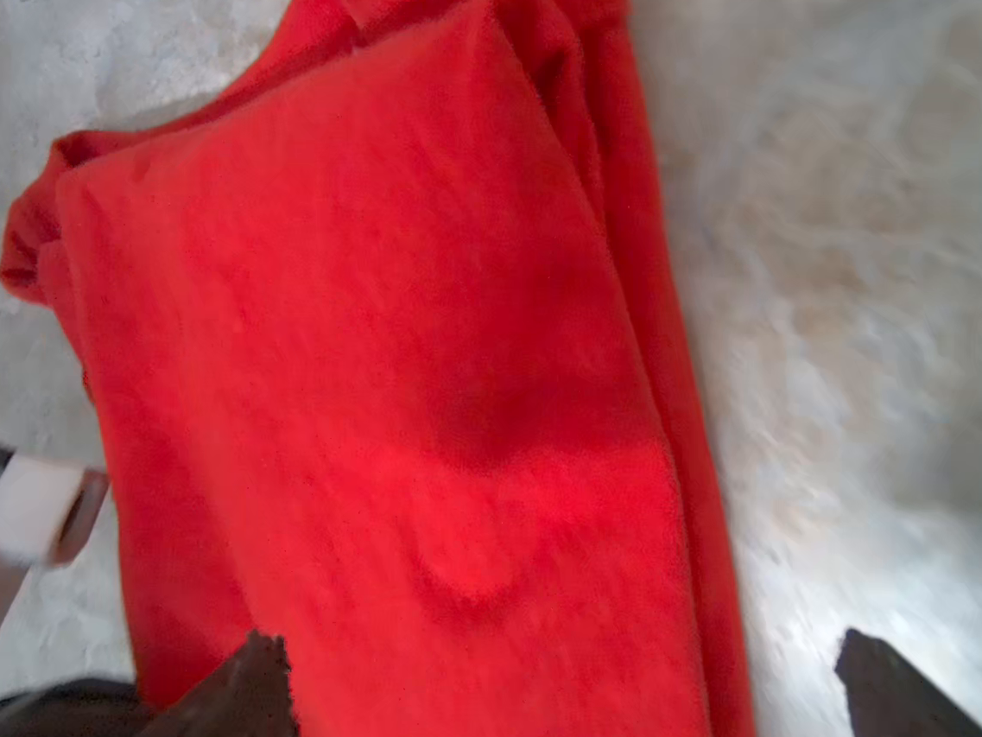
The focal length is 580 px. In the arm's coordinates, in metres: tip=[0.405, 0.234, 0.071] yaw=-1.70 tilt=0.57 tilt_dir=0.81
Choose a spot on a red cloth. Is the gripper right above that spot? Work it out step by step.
Red cloth: pixel (352, 279)
Where the gripper would land: (638, 553)
Gap right in the image ≈ -0.068 m
Gap up in the image ≈ 0.055 m
Image right, in the arm's axes = (cos(yaw), sin(yaw)) = (cos(-1.70), sin(-1.70)) = (-0.129, -0.992)
Image up, in the arm's axes = (-sin(yaw), cos(yaw)) = (0.992, -0.129)
Move = gap right × image right + gap up × image up = -0.068 × (-0.129, -0.992) + 0.055 × (0.992, -0.129) = (0.063, 0.060) m
Goal = tip + move = (0.405, 0.234) + (0.063, 0.060) = (0.468, 0.294) m
Distance to move = √(0.063² + 0.060²) = 0.087 m
Lined up (within 0.02 m)? 0.087 ≥ 0.02, so no
